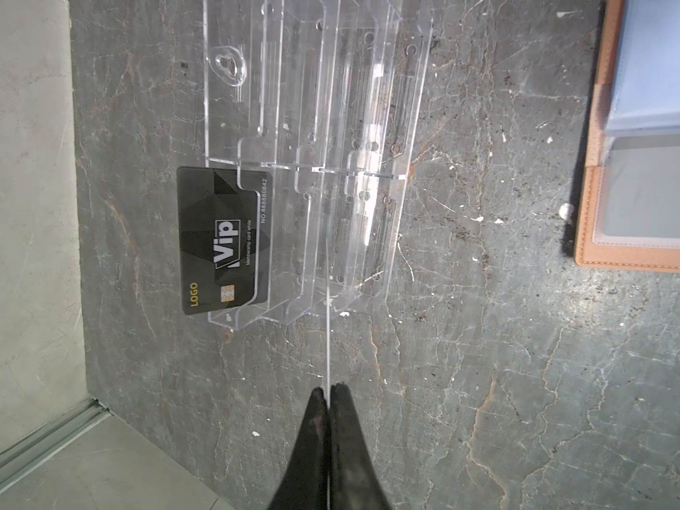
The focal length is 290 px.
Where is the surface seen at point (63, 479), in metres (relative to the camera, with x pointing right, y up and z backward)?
(-0.437, -0.330, -0.451)

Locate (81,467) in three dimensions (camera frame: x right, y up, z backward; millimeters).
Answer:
(-424, -326, -470)

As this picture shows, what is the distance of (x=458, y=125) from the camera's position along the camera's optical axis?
0.198 meters

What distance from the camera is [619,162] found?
16.9 cm

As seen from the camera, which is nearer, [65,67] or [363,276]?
[363,276]

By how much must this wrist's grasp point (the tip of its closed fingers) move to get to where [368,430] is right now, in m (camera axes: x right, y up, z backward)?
(0.032, -0.117, -0.198)

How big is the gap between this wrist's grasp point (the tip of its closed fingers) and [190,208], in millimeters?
125

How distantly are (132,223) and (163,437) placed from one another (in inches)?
12.12

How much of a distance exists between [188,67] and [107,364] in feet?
1.417

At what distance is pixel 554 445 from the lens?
9.16 inches

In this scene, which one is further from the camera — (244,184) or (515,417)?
(515,417)

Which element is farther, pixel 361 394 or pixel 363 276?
pixel 361 394

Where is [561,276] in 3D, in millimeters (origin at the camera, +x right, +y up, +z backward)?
(151, -13, -201)

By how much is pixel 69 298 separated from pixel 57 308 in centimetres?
1.8

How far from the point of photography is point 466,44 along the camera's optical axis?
0.606ft

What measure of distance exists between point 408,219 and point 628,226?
0.422ft

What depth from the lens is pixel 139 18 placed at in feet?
0.870

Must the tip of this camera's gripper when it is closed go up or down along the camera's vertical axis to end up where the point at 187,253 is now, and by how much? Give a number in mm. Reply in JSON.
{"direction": "up", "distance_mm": 48}

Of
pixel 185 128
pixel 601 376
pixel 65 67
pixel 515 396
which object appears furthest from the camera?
pixel 65 67

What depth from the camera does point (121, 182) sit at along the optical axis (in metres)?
0.329

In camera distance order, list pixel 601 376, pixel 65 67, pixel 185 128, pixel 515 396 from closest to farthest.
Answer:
pixel 601 376
pixel 515 396
pixel 185 128
pixel 65 67

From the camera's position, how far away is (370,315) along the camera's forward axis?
26.0cm

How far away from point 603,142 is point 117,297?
20.63 inches

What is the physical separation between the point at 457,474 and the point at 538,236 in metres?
0.212

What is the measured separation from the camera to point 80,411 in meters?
0.509

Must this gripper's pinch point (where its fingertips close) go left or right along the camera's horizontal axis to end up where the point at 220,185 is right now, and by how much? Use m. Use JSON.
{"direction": "left", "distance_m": 0.067}

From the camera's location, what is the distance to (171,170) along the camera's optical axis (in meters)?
0.298
